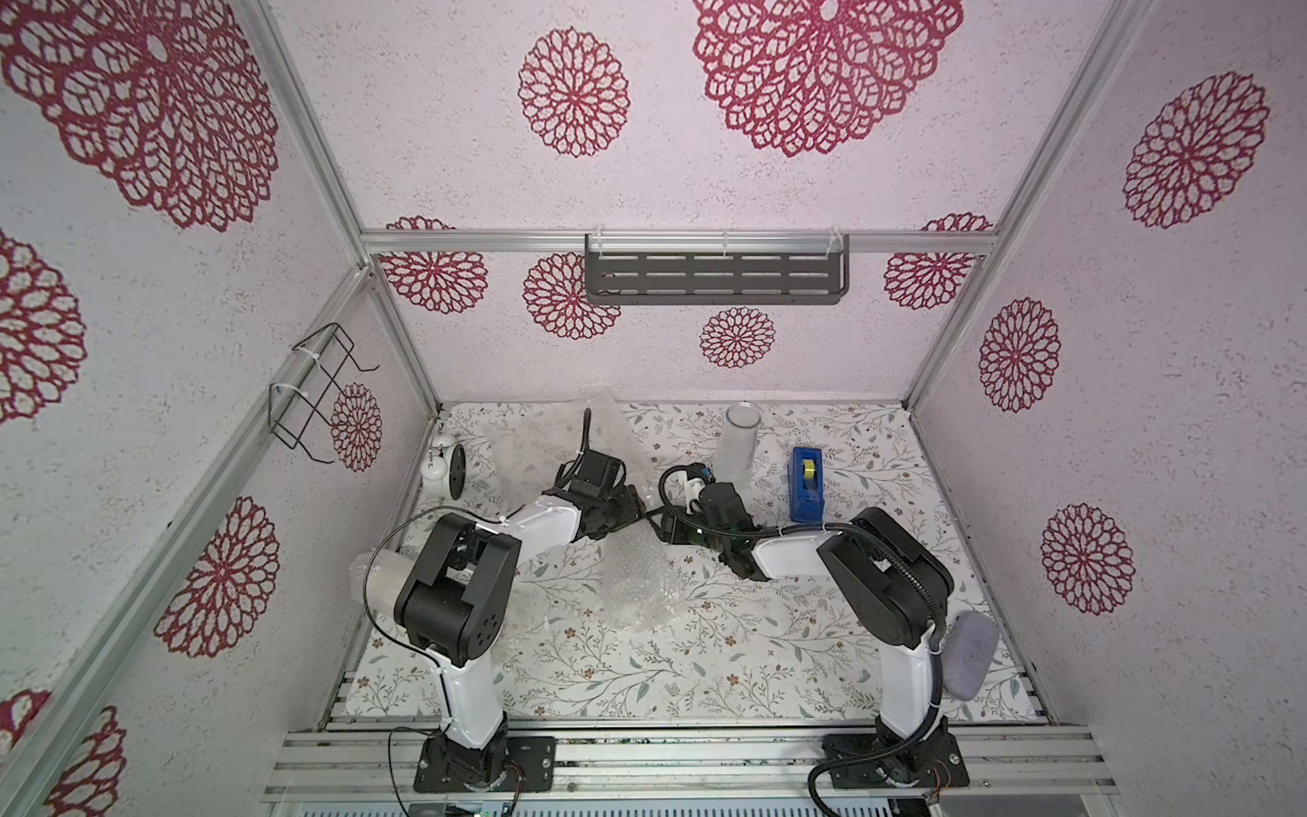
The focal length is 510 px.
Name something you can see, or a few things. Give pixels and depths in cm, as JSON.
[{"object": "blue tape dispenser", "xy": [807, 491], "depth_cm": 101.1}]
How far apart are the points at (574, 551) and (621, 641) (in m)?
0.201
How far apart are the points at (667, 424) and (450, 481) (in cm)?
49.8
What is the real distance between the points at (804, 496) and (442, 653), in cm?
71.1
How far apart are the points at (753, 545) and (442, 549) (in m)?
0.435
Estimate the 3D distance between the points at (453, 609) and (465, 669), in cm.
8.1
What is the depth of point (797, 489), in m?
1.026
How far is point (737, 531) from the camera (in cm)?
79.4
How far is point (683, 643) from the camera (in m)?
0.874
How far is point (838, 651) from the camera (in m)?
0.867
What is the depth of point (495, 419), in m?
1.210
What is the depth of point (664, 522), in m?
0.897
